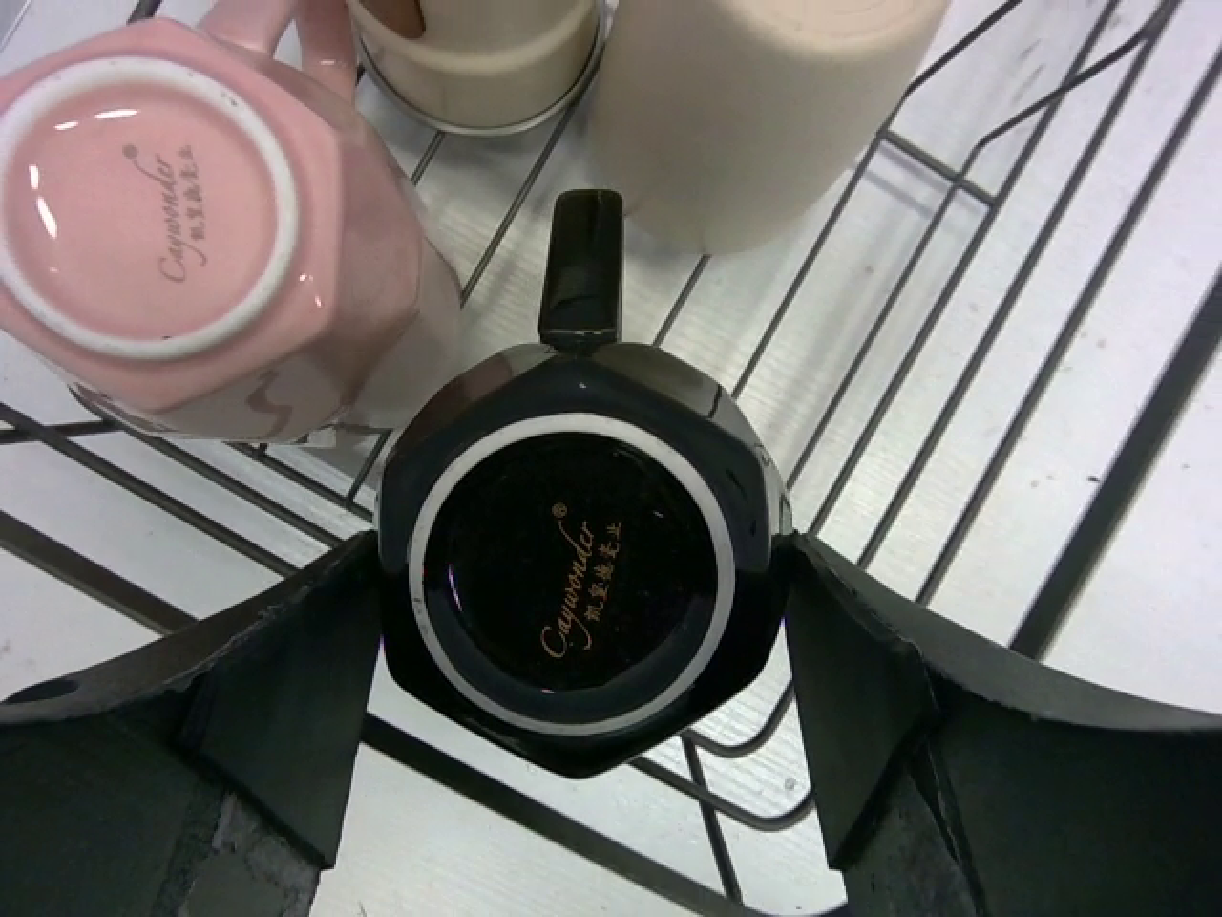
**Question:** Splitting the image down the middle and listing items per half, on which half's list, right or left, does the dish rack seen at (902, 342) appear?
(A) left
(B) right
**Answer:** B

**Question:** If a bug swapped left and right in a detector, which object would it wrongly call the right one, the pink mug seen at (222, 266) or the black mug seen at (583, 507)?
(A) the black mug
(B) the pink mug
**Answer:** B

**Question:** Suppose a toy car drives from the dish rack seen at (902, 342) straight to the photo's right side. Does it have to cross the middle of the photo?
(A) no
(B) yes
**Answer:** A

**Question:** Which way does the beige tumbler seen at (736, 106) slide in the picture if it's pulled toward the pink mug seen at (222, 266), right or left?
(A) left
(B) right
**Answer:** A

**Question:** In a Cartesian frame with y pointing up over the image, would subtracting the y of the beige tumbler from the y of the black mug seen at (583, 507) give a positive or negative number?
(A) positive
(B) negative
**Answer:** B

